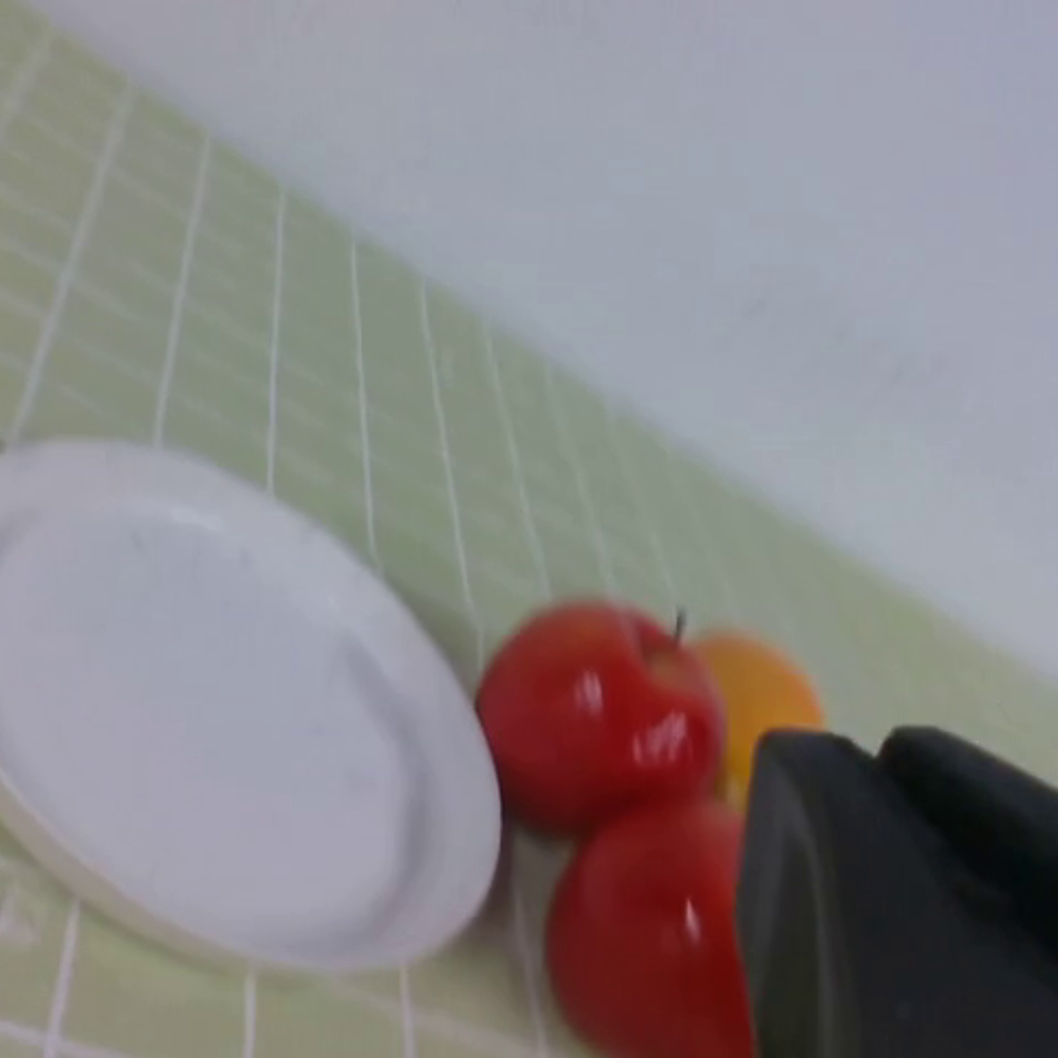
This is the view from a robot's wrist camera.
**In the real world, how wide is the apple? Report lengths in m. Return JSON.**
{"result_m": 0.072}

**Q: distance between the apple seen at (598, 715) and the white plate seen at (210, 702)? Report lengths in m. Return JSON.**
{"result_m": 0.116}

**What depth would a depth sensor at the camera report for the white plate? Report lengths in m. Return JSON.**
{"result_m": 0.382}

